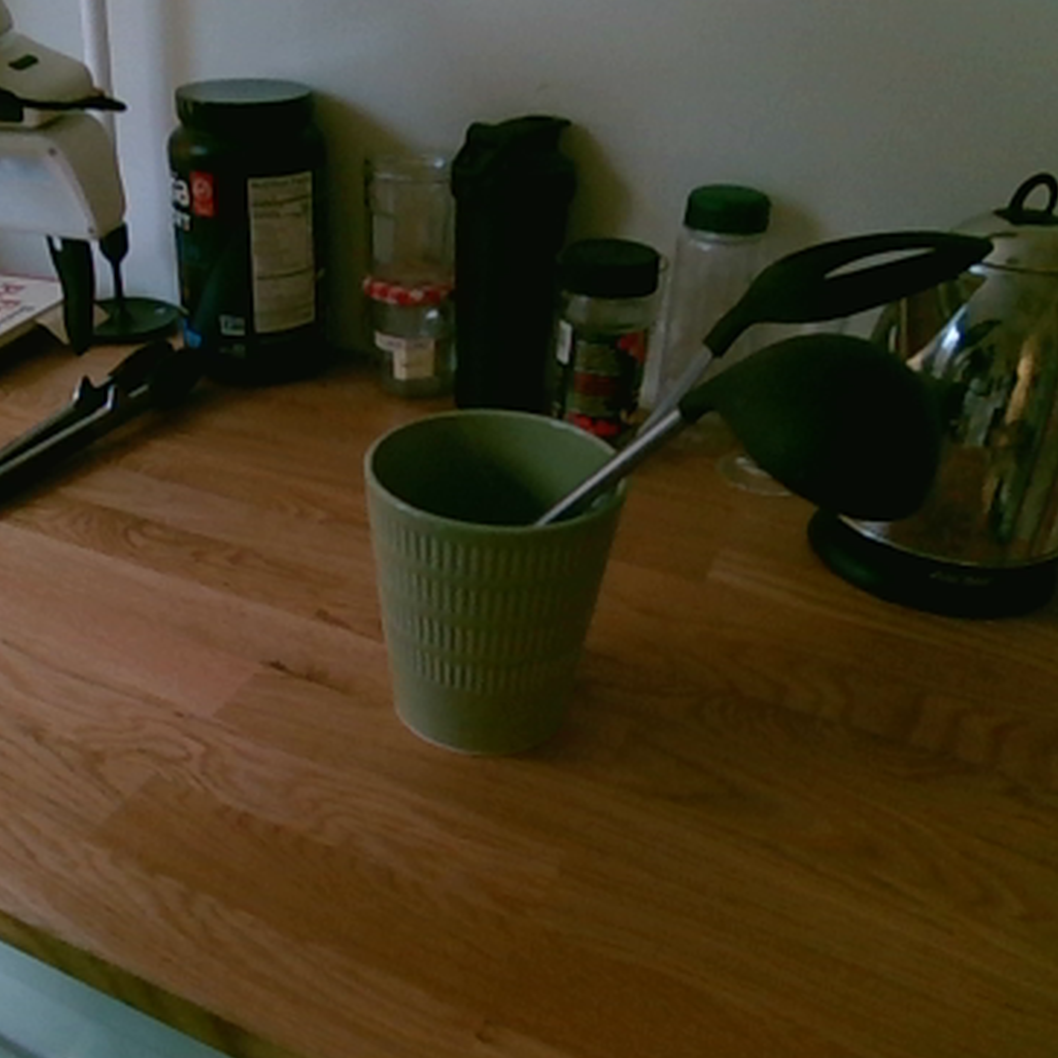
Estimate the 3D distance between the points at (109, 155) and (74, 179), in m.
0.04
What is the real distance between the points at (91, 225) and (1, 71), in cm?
10.3
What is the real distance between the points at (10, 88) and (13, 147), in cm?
4.2
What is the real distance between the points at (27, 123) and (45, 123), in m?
0.01
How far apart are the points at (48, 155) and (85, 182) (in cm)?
2.8
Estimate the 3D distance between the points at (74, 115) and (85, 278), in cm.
11.9
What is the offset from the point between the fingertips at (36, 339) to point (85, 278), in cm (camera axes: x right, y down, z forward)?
4.9, -3.4, -5.0
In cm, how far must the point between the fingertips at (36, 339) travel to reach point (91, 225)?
14.4
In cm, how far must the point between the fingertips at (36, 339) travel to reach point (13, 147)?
16.6
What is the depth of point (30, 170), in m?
0.74
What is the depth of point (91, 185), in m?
0.73
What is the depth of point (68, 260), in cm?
78.1
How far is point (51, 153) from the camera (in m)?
0.71
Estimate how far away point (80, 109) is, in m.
0.73
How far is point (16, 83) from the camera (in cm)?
69.4
